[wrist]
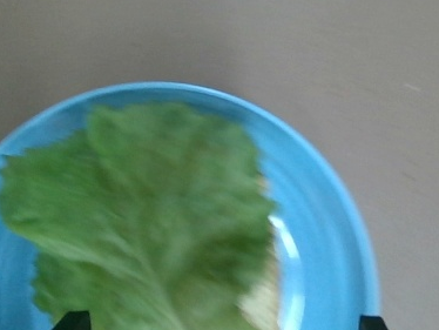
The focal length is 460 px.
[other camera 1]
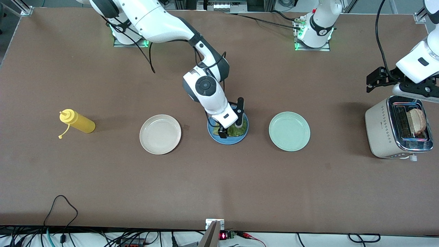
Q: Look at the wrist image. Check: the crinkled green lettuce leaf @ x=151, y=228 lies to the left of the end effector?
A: Yes.
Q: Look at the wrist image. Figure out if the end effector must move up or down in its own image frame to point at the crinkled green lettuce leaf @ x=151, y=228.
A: Up.
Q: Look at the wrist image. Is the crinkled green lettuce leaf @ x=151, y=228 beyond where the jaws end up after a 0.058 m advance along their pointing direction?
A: No.
